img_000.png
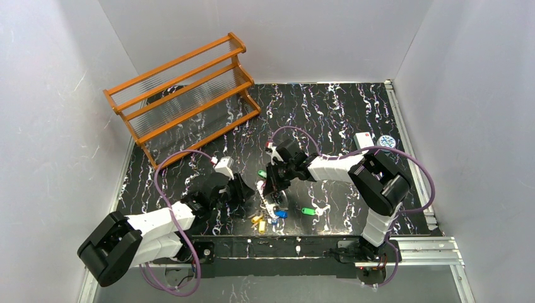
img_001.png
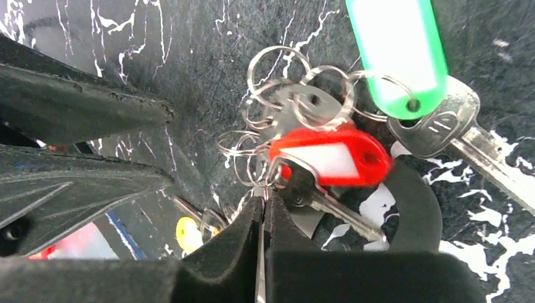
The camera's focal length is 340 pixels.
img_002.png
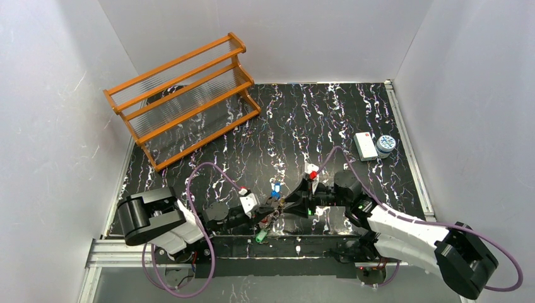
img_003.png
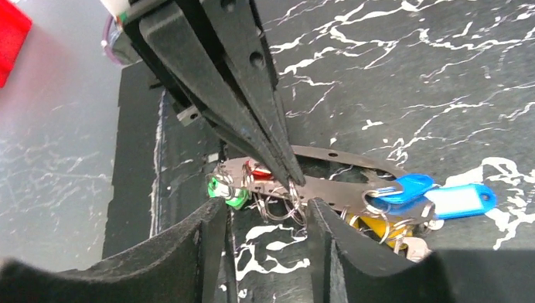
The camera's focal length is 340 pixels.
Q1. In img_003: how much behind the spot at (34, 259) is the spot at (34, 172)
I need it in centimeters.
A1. 6.5 centimeters

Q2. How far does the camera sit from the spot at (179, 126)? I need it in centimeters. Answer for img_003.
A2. 35.6 centimeters

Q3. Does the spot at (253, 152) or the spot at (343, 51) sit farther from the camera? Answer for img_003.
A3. the spot at (343, 51)

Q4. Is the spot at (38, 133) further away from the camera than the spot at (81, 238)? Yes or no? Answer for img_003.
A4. yes

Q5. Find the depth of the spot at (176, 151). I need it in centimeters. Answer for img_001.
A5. 20.9 centimeters

